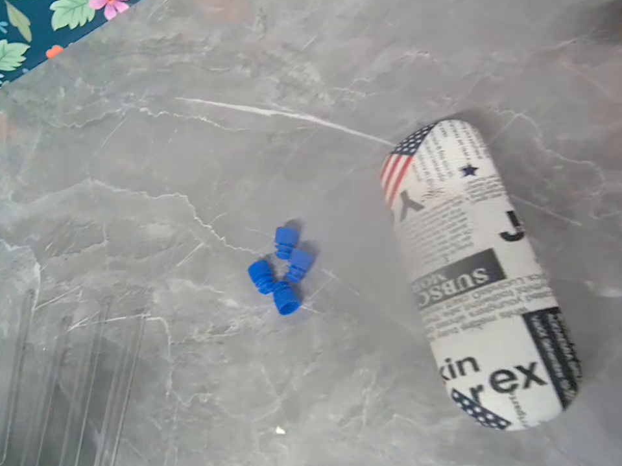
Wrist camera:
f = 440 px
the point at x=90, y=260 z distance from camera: 39.2 centimetres.
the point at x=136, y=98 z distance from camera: 45.4 centimetres.
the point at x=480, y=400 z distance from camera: 22.3 centimetres.
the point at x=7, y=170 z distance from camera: 50.8 centimetres.
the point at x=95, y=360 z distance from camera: 34.7 centimetres.
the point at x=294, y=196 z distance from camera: 33.7 centimetres.
